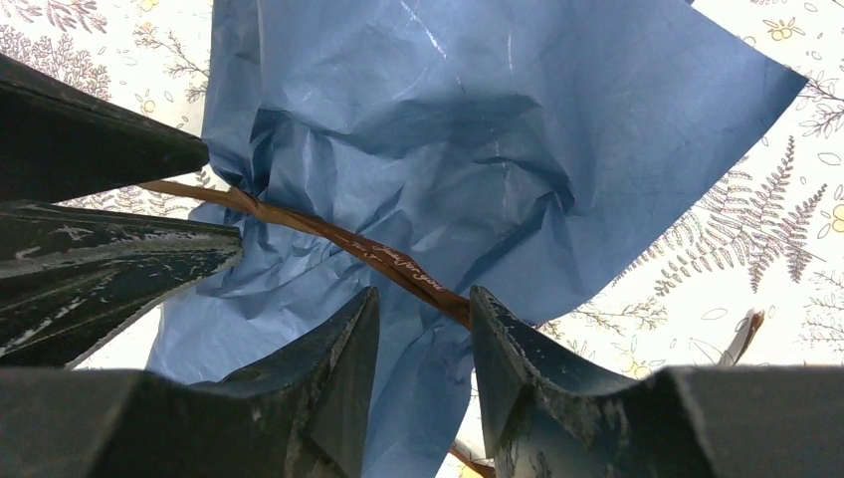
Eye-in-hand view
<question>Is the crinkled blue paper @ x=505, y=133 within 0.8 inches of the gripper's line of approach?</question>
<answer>No</answer>
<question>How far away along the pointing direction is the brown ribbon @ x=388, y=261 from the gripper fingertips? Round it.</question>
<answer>2 centimeters</answer>
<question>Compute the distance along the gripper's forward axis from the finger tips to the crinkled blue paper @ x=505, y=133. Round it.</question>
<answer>4 centimeters</answer>
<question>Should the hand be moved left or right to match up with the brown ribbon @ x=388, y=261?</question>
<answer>Left</answer>
